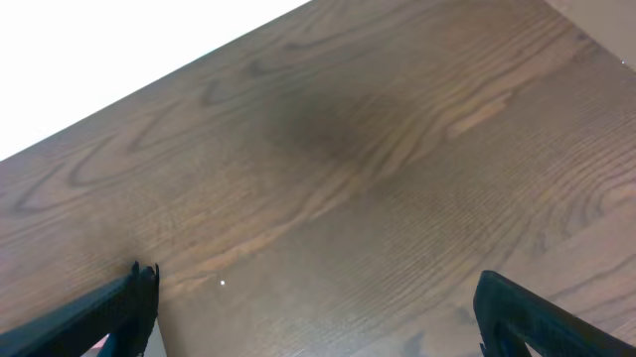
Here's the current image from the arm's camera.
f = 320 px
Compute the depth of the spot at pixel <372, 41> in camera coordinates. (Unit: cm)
52.5 cm

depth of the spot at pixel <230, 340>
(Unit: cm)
39.1 cm

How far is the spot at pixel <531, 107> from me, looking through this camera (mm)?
450 mm

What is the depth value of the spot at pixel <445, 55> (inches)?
19.6 in

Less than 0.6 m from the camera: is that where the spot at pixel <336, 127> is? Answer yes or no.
yes

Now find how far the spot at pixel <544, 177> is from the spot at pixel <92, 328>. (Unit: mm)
489 mm

